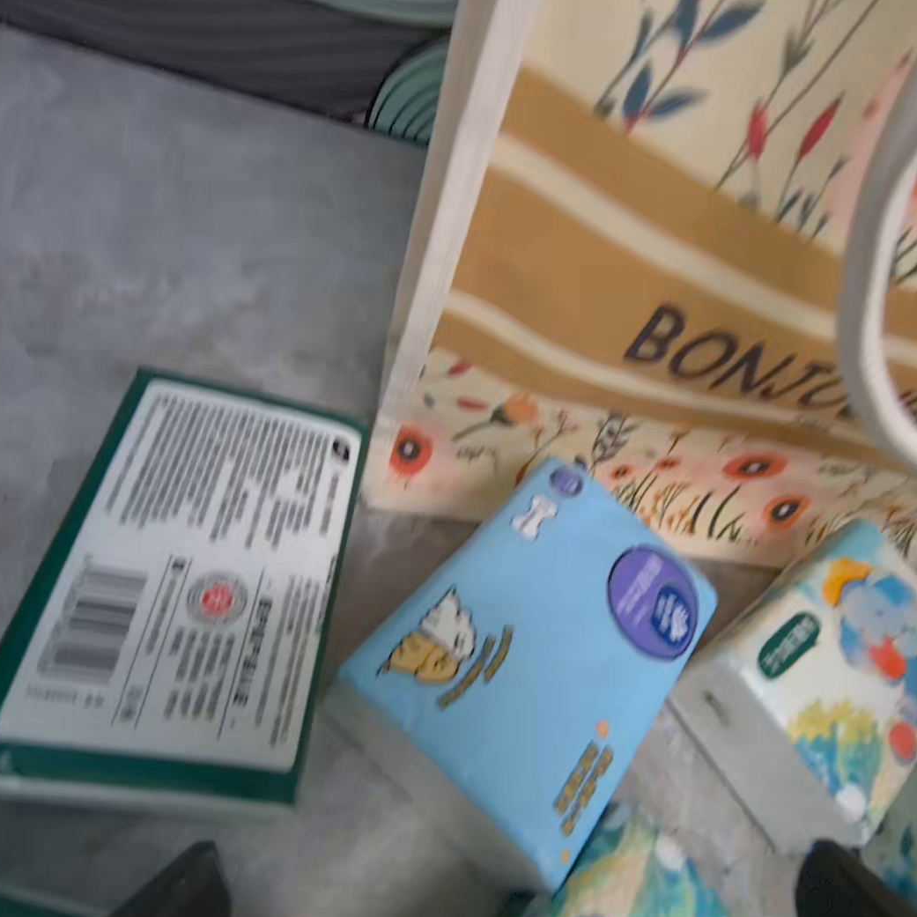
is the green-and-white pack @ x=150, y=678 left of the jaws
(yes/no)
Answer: yes
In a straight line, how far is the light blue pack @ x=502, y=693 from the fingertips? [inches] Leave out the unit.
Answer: 4.5
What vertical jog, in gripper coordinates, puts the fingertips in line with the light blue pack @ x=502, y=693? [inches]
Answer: 2.2 down
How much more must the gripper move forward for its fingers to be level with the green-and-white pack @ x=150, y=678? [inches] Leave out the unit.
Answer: 2.9
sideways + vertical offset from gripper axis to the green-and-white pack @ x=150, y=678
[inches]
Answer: 4.2 to the left and 1.1 down
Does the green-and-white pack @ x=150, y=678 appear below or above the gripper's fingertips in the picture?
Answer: above
